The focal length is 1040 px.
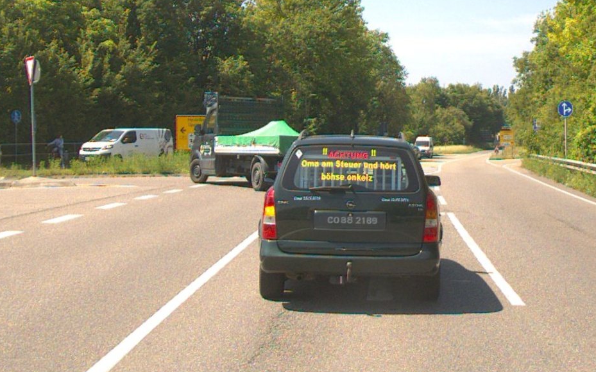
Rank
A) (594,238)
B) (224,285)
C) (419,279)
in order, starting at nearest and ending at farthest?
(419,279) < (224,285) < (594,238)

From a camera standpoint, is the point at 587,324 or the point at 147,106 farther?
the point at 147,106

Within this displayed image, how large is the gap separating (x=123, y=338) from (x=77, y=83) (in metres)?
48.9

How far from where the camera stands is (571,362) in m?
6.85

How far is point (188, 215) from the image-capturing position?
60.4 feet

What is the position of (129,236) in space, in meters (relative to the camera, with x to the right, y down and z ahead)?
(-2.31, 0.66, 14.61)

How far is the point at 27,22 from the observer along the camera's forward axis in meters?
54.8

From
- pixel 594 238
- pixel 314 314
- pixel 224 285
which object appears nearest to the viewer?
pixel 314 314

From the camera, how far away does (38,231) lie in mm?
15220

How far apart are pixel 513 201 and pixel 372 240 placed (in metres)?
15.2

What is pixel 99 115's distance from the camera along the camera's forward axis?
190 ft

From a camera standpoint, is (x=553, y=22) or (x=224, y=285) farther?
(x=553, y=22)

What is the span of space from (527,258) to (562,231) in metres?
3.74

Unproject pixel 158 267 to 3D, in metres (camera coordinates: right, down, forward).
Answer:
(-1.50, 0.84, 11.51)

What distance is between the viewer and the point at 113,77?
57676mm

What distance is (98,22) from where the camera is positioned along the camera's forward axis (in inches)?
2360

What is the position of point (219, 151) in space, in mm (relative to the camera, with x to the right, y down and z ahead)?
(-2144, -922, 28896)

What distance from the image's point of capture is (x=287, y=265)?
8.75 metres

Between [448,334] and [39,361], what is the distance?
2.94m

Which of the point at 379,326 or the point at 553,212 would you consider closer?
the point at 379,326

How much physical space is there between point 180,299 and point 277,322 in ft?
4.23

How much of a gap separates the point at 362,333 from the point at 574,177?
2546 centimetres

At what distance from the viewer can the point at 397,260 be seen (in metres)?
8.63
